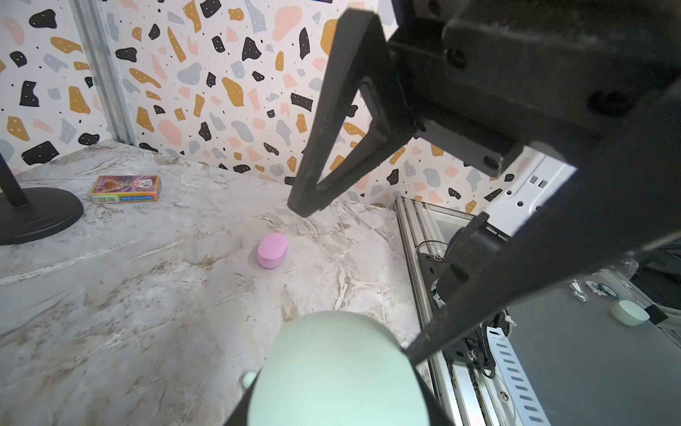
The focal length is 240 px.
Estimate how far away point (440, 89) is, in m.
0.105
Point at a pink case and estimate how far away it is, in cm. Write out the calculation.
Location: (273, 246)
Edge pixels: (272, 233), (272, 268)
Span in the image = 268 - 233 = 35 px
Physical span ≈ 5.4 cm
Depth = focal length * physical span / span in the image = 240 * 5.4 / 35 = 37.0 cm
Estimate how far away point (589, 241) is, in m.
0.048
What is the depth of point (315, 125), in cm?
10.3
